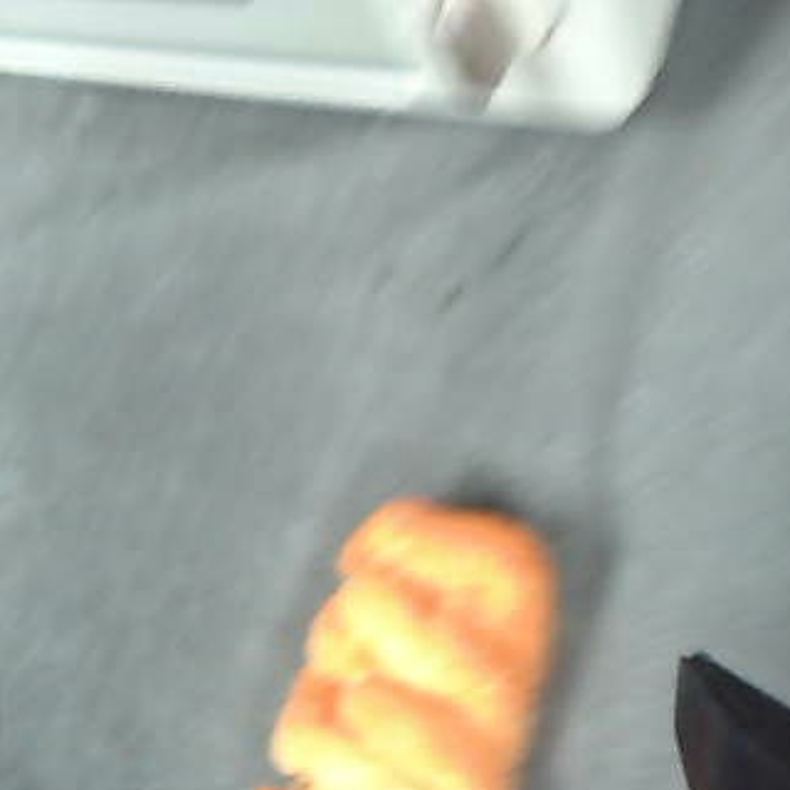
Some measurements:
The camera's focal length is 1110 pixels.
approach-axis distance from the gripper tips to the bread:
11 cm
the bread vertical displacement from fingertip boresight, wrist camera:
down 8 cm
L/R of the bread w.r.t. gripper:
right
